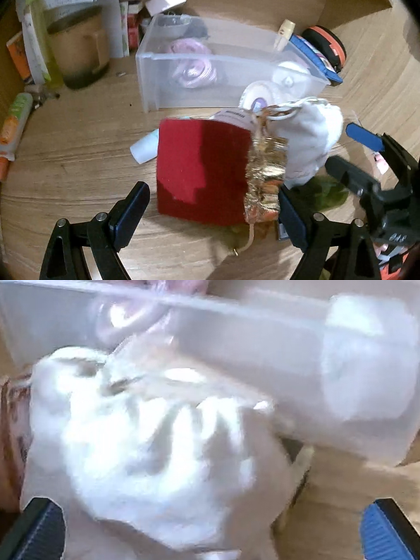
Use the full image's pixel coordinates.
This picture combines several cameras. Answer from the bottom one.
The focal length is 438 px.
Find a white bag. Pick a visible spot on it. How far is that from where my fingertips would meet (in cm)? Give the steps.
Where the fingertips would meet: at (214, 512), depth ≈ 12.9 cm
White bag: at (160, 473), depth ≈ 11.3 cm
Forward = object depth - fingertip depth = 11.3 - 12.9 = -1.6 cm
Right of the fingertips ≈ -1.4 cm
Down from the fingertips ≈ -1.5 cm
Distance = √(forward² + right² + down²) = √((-1.6)² + (-1.4)² + (-1.5)²) = 2.6 cm
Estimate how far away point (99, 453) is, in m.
0.11
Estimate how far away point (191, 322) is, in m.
0.20
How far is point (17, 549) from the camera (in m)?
0.08
